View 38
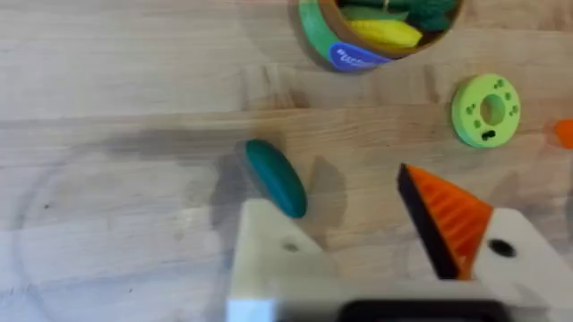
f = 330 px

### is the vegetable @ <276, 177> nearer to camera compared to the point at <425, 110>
yep

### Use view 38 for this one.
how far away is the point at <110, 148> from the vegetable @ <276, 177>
15.4 centimeters

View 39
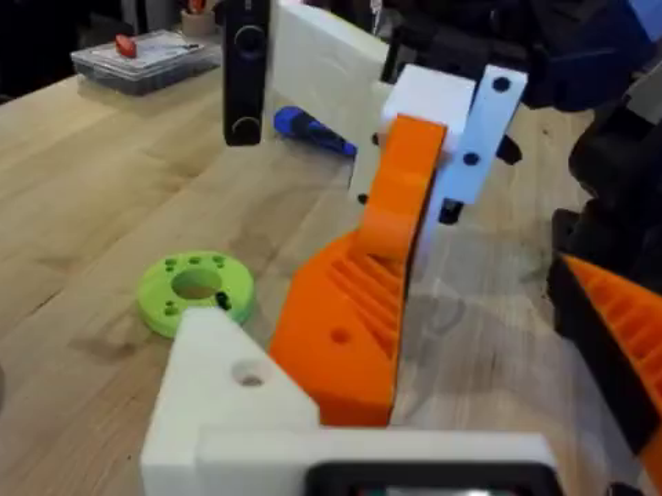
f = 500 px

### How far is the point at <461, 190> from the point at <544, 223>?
33.4 centimeters

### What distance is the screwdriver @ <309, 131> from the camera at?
62.7 centimeters

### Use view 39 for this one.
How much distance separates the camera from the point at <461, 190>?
26.3 centimeters

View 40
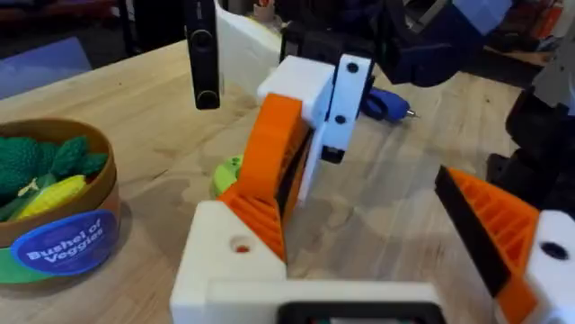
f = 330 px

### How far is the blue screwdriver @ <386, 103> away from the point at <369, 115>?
3.9 centimeters

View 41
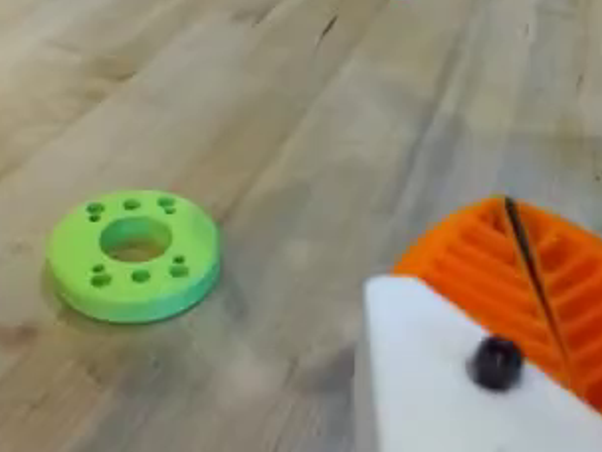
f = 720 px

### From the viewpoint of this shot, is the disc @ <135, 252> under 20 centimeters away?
nope

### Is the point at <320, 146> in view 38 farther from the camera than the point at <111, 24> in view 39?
nope

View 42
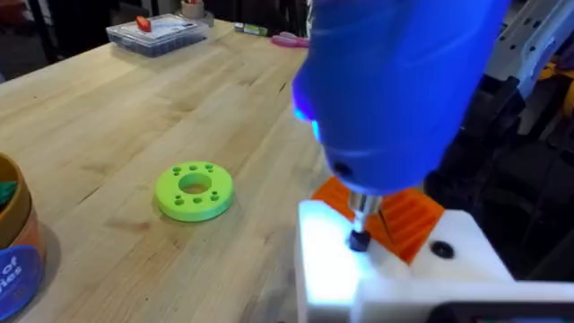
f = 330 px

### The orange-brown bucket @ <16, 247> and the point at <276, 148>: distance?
32.5 centimeters

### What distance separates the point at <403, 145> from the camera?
10.6 centimeters

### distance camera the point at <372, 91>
9.6 centimeters

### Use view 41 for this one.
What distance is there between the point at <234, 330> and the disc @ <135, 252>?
7.5 centimeters

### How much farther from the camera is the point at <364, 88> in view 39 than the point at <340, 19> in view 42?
18.0 centimeters

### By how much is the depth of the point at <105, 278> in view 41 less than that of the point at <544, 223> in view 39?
18.6 centimeters

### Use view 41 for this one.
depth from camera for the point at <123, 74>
55.9 centimeters

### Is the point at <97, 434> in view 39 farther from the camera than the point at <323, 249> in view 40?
nope

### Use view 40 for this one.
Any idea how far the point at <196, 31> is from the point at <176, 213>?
19.5 centimeters

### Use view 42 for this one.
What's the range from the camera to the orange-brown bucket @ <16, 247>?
23.6 centimeters

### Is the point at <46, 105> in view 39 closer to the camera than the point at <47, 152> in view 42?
nope

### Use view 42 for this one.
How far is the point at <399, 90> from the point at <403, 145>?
2.0 centimeters

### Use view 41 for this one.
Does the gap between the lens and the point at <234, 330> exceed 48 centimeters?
nope

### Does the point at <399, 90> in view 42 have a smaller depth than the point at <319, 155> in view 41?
yep

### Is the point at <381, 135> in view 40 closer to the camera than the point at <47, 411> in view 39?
nope

